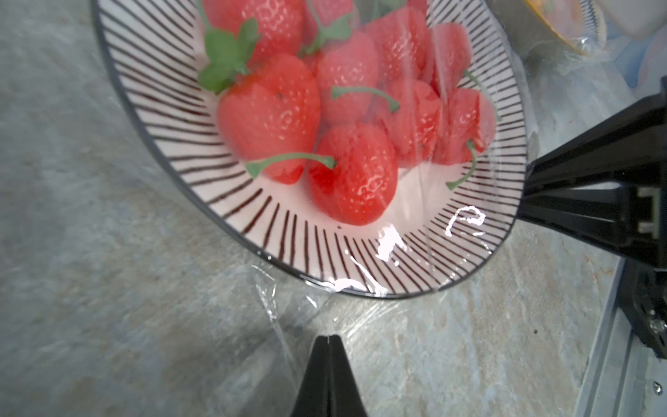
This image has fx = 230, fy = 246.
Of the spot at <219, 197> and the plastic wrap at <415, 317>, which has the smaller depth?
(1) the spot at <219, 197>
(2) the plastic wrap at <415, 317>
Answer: 1
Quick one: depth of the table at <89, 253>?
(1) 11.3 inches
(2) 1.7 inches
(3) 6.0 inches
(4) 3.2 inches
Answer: 4
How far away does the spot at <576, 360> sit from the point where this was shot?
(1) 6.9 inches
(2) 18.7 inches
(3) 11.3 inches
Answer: 1
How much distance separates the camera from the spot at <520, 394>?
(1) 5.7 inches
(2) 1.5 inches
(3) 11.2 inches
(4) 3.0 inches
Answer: 1
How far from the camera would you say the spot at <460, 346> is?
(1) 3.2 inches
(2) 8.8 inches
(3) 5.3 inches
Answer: 3
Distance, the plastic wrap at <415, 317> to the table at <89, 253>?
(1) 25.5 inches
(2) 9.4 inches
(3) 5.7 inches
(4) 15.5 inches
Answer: 3
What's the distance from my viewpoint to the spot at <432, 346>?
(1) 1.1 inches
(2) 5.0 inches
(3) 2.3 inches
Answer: 2
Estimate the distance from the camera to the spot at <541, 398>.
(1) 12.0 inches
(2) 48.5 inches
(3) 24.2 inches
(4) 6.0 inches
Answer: 4
